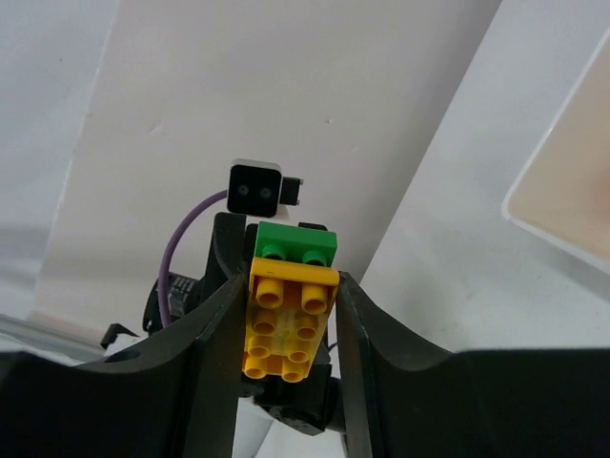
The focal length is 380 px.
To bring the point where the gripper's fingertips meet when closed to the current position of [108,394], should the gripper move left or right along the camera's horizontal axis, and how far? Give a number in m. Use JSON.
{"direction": "left", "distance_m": 0.020}

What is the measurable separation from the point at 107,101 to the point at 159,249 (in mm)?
270

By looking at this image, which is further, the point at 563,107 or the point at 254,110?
the point at 254,110

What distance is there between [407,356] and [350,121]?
65.2 cm

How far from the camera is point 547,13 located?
17.93 inches

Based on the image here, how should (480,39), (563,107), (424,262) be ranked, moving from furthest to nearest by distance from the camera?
(480,39)
(424,262)
(563,107)

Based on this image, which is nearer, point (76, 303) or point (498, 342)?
point (498, 342)

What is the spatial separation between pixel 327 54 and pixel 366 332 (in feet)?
2.104

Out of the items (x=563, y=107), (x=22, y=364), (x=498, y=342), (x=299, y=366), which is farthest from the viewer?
(x=498, y=342)

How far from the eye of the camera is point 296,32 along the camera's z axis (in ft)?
2.042

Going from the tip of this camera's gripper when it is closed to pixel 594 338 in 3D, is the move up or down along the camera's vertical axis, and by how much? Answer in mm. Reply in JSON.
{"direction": "down", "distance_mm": 55}

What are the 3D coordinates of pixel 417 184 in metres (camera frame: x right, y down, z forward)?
(0.184, -0.078, 0.622)

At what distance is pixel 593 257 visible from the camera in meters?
0.185

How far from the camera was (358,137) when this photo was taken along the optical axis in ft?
2.264

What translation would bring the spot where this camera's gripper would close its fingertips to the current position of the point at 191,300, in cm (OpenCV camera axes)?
(-9.4, 4.0, 17.5)

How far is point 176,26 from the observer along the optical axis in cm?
59.8

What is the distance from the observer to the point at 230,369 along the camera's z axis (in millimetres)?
102

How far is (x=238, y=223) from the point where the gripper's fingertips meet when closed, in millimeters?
136

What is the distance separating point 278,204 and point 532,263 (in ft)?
0.764

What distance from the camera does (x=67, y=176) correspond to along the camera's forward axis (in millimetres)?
649

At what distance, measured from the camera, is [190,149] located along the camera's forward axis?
0.659m

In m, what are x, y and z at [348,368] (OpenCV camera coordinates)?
(0.011, 0.036, 0.098)

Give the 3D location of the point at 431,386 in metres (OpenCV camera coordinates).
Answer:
(0.014, 0.018, 0.043)

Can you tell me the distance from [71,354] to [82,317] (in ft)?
0.244

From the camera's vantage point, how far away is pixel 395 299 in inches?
21.82

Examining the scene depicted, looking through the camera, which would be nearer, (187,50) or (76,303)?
(187,50)

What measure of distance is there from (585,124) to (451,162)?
0.996ft
